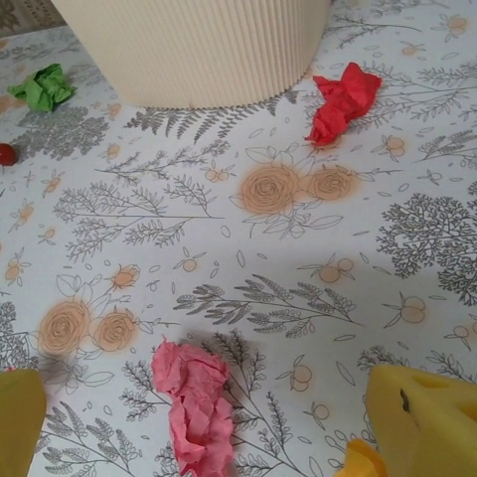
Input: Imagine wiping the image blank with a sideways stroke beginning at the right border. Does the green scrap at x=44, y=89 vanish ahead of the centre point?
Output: No.
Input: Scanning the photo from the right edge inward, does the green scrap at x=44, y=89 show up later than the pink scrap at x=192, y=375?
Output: Yes.
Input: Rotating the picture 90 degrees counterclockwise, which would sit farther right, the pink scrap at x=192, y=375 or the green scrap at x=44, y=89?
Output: The pink scrap.
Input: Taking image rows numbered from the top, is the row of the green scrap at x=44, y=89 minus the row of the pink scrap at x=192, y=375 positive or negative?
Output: Negative.
